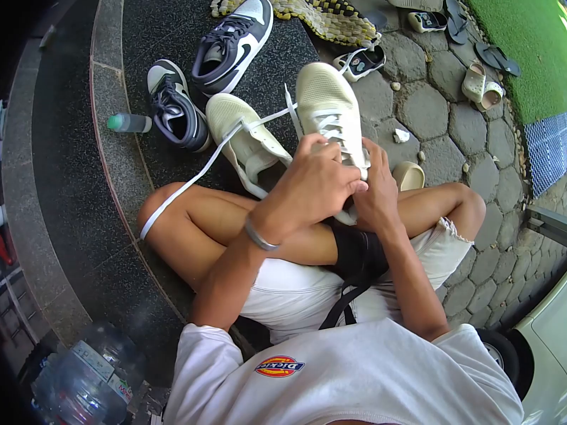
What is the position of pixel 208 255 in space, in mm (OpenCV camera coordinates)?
(-115, 63, 313)

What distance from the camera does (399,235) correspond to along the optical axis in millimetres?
316

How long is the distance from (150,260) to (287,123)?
1.362 ft

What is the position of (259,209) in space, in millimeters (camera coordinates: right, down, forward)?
(-28, -3, 254)

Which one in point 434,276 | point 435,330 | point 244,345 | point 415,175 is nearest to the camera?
point 435,330

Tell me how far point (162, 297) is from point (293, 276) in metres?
0.30

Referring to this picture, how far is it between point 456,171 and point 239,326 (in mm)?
905

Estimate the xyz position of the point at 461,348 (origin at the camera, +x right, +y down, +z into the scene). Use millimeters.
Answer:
(260, 207, 195)

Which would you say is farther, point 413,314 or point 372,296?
point 372,296

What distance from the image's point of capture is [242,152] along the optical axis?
39.1 centimetres

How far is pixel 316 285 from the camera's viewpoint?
1.313 feet

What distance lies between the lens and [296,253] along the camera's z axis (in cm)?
38.4

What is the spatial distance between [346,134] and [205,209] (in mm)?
247

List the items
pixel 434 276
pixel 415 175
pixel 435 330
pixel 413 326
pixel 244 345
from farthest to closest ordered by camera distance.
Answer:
pixel 244 345 > pixel 415 175 > pixel 434 276 > pixel 413 326 > pixel 435 330

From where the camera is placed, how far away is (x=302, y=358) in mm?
247

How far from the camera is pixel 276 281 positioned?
357mm

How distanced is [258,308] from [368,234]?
0.813ft

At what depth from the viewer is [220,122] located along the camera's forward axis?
384 mm

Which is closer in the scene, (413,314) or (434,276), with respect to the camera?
(413,314)

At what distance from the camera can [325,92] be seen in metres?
0.31

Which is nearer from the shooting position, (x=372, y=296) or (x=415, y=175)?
(x=372, y=296)

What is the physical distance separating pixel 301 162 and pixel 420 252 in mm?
296

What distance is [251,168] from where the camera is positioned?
372mm
